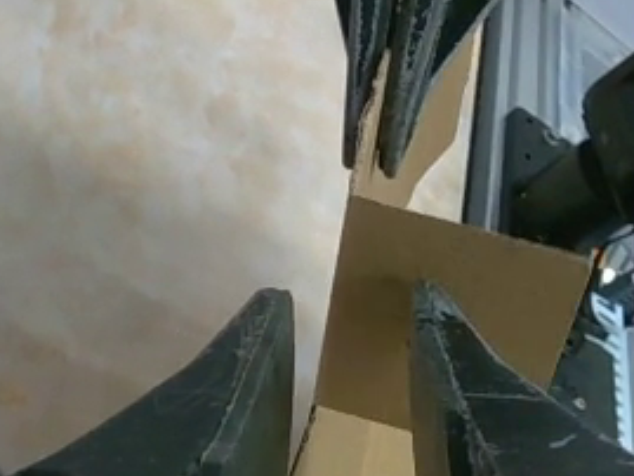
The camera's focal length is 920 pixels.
depth difference (point (100,225) farther than point (458,272)) - 26.6 cm.
estimated depth of point (267,60) - 55.0 cm.
spatial distance point (170,130) to point (262,208) - 6.3 cm.
point (458,272) to point (100,225) dist - 29.3 cm.
point-to-point distance point (321,104)–point (15,111) - 19.7 cm.
point (262,208) depth from viewpoint - 48.9 cm.
point (321,104) camera range - 56.0 cm.
